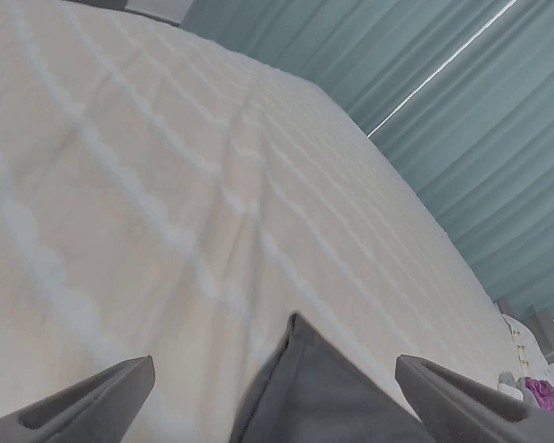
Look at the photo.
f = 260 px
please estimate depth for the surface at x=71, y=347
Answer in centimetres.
approximately 9.2 centimetres
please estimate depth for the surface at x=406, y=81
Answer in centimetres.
approximately 127.9 centimetres
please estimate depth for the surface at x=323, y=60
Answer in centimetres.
approximately 146.3 centimetres
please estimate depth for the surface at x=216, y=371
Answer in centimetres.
approximately 13.0 centimetres
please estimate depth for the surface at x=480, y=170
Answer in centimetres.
approximately 122.1 centimetres
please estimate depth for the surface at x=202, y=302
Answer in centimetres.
approximately 15.2 centimetres
